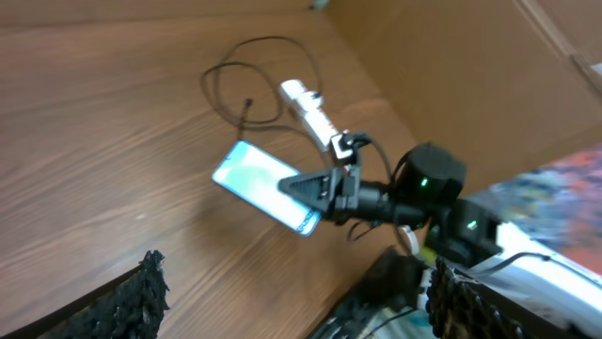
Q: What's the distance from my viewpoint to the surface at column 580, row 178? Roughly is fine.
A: Relative to the camera, the surface at column 580, row 178 sits at a depth of 80 centimeters.
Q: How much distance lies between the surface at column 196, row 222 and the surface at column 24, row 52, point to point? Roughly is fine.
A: The surface at column 196, row 222 and the surface at column 24, row 52 sit about 41 centimeters from each other.
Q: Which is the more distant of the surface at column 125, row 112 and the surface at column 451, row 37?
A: Between the surface at column 451, row 37 and the surface at column 125, row 112, the one that lies farther from the camera is the surface at column 451, row 37.
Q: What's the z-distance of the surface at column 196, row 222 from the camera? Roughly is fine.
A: From the lens, the surface at column 196, row 222 is about 55 centimeters away.
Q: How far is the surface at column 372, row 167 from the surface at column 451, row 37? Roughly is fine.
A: From the surface at column 372, row 167 to the surface at column 451, row 37 it is 43 centimeters.
